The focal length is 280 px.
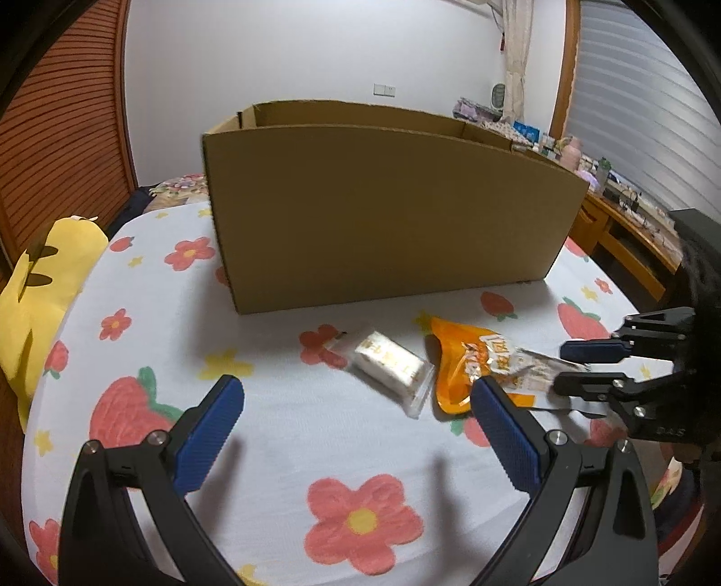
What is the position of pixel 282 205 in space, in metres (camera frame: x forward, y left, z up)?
(0.135, 0.040, 0.048)

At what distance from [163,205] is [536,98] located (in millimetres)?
2379

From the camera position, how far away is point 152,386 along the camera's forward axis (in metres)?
0.131

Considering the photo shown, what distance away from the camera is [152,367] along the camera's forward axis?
0.140 metres

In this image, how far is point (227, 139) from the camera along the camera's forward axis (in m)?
0.102

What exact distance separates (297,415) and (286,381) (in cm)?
2.3

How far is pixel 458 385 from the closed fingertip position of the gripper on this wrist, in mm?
62

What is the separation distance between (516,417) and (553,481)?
3.1 cm

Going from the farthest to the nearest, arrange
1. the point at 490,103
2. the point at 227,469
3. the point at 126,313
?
1. the point at 490,103
2. the point at 126,313
3. the point at 227,469

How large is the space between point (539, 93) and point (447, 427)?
2.319 meters

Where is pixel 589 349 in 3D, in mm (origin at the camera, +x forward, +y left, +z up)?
(144, -165, -36)

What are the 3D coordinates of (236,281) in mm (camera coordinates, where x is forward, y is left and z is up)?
(162, 77, 11)

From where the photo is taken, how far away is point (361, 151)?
12.4 centimetres

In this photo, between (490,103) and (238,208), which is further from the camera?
(490,103)

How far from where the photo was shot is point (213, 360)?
0.154 metres

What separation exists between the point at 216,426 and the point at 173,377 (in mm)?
87

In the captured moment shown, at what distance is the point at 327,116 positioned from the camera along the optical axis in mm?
291

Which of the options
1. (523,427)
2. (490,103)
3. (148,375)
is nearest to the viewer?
(523,427)

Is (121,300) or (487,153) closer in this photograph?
(487,153)

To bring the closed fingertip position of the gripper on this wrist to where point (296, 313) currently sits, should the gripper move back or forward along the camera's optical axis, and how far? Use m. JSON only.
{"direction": "forward", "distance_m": 0.060}

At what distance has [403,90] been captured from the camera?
1.637 meters

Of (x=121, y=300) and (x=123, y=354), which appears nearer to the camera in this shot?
(x=123, y=354)

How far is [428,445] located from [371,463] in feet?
0.106

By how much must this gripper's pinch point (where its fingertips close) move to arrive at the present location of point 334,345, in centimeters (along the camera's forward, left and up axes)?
(3.8, 1.5, 0.6)

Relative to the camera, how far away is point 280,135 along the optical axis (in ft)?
0.356

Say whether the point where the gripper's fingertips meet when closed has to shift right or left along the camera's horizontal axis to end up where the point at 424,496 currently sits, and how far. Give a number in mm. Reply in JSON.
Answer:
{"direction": "right", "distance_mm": 33}

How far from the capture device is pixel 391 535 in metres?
0.093
